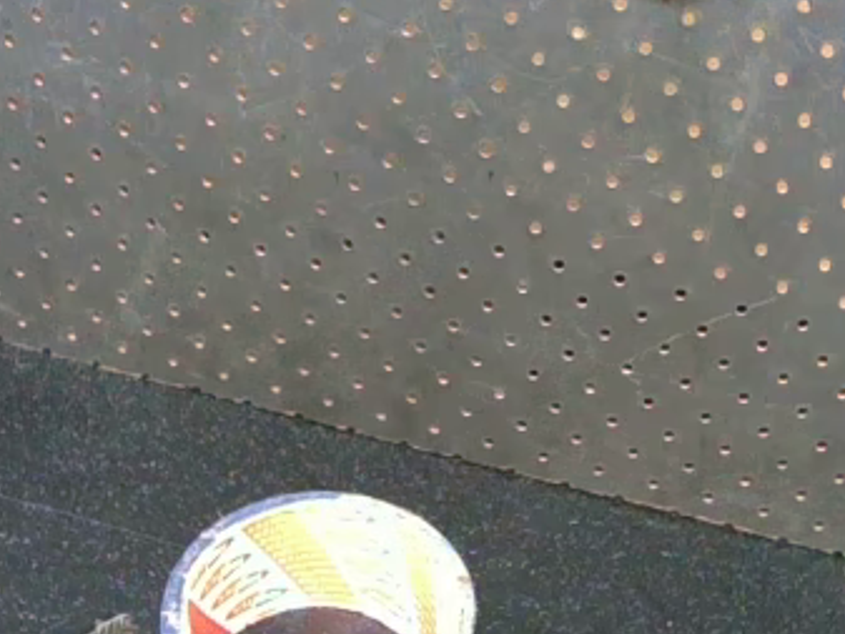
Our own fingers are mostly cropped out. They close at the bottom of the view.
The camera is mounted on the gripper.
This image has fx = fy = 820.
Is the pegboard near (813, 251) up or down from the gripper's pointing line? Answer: down
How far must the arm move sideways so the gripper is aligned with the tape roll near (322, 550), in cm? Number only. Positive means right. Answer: -7.0
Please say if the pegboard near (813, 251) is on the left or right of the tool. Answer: right
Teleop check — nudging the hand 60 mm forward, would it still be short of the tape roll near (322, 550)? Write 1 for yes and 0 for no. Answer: 1
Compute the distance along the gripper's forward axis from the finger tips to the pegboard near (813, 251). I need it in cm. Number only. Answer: 23.1
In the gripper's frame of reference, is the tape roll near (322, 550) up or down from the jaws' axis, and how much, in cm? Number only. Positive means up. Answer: -10.9
